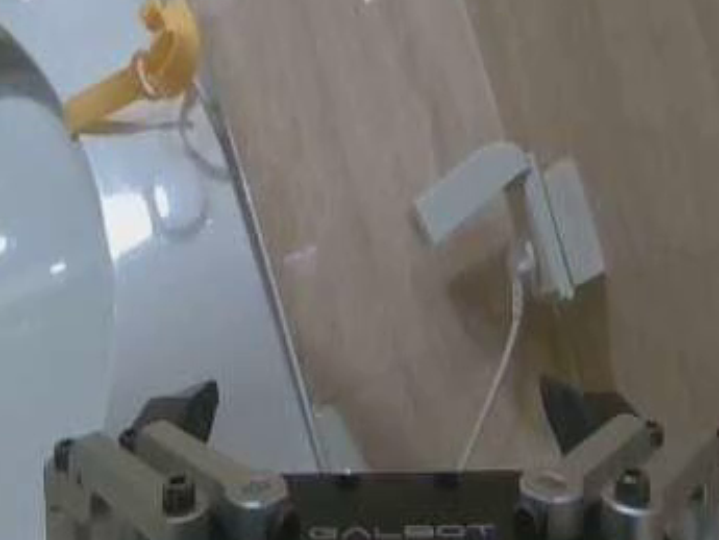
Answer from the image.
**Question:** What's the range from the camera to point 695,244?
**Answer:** 471 millimeters

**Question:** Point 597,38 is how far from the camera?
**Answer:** 529 millimeters

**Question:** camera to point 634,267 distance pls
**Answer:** 560 millimeters

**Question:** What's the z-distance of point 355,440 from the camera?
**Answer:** 748 millimeters

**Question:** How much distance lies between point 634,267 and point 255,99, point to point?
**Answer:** 443 millimeters

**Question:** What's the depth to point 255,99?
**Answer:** 789 millimeters

